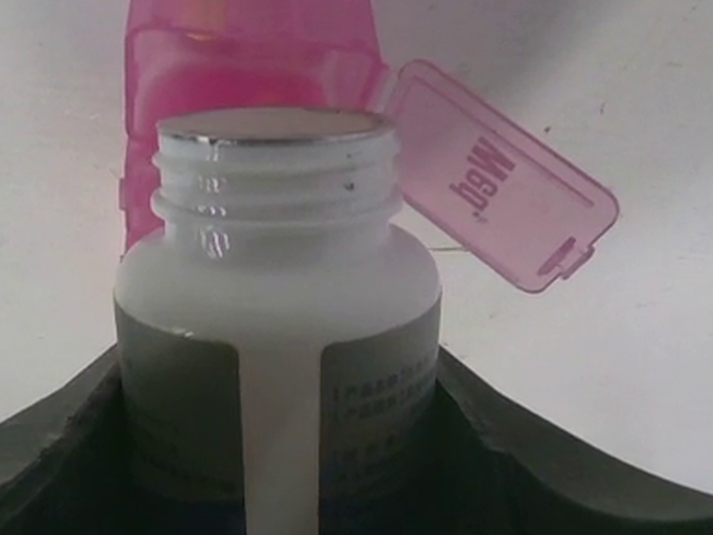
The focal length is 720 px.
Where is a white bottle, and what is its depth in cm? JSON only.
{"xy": [280, 310], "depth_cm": 9.0}
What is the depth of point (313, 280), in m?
0.092
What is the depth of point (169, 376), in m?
0.095
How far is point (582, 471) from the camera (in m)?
0.075
